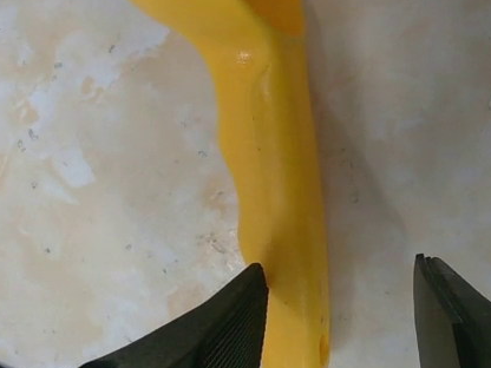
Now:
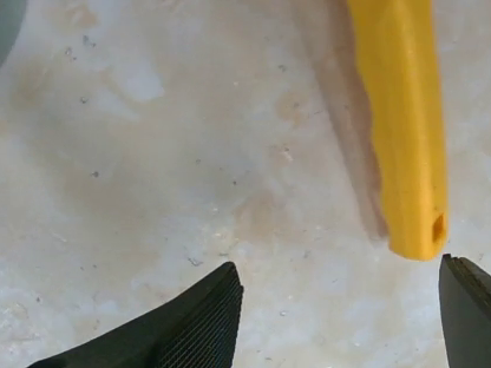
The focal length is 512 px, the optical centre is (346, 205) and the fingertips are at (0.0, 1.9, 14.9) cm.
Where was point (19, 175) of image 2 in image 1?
out of view
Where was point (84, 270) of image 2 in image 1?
[46, 333]
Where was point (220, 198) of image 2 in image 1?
[152, 285]
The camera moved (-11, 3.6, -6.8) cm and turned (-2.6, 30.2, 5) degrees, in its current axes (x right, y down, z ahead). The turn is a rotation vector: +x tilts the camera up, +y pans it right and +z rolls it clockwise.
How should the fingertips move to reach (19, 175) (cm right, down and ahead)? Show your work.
Match in image 1: out of view, so can't triangulate
Depth by eye ~ 17.4 cm
Right of the camera = (x - centre x) * depth / focal length = (19 - 346) * 17.4 / 512 = -11.1 cm
Down from the camera = (y - centre y) * depth / focal length = (175 - 205) * 17.4 / 512 = -1.0 cm
Offset = (right, down, depth) - fingertips = (-11.1, -1.0, 17.4) - (0.0, 1.9, 14.9) = (-11.1, -2.9, 2.5) cm
Between the fingers? no
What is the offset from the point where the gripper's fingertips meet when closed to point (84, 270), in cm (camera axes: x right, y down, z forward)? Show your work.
Match in image 1: (46, 333)
Lens distortion: small
With the camera's turn undone = (46, 333) rotated by (2.6, -30.2, -5) degrees = (-518, 452)
Shift in x = -518 - 84 = -602 px
Pixels from centre = -518 - 346 = -864 px
Depth = (focal length * move right - pixels from centre * move ahead) / shift = (512 * (-11) - (-864) * (-6.8)) / (-602) = (-5632 - 5875.2) / (-602) = -11507.2 / (-602) = 19.1 cm
Right of the camera = (x - centre x) * depth / focal length = (84 - 346) * 19.1 / 512 = -9.8 cm
Down from the camera = (y - centre y) * depth / focal length = (270 - 205) * 19.1 / 512 = 2.4 cm
Offset = (right, down, depth) - fingertips = (-9.8, 2.4, 19.1) - (0.0, 1.9, 14.9) = (-9.8, 0.5, 4.2) cm
Between the fingers? no
